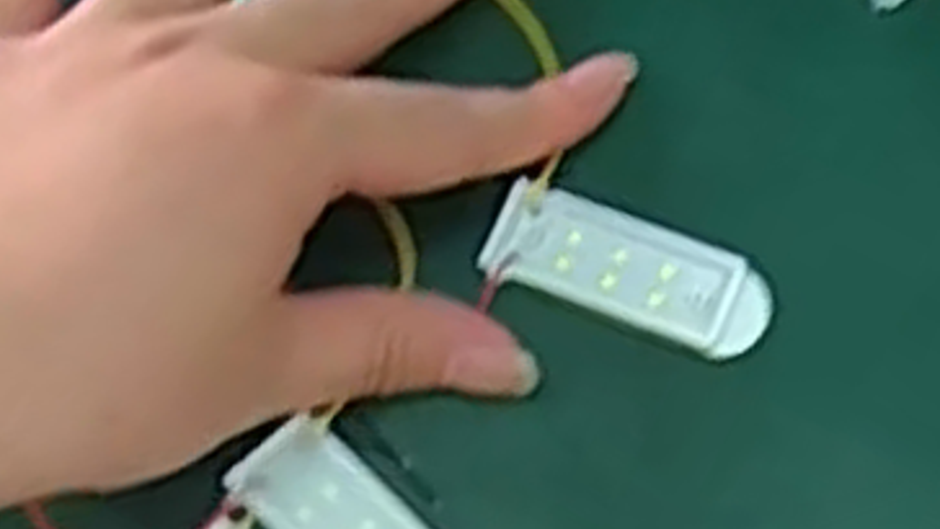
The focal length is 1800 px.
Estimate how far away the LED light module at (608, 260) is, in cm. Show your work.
Edge pixels: (493, 222), (771, 322)
True span: about 6.1 cm
Span in the image = sqrt((771 - 493)^2 + (322 - 222)^2) = 295 px
Distance = focal length * true span / span in the image = 1800 * 6.1 / 295 = 37.2 cm
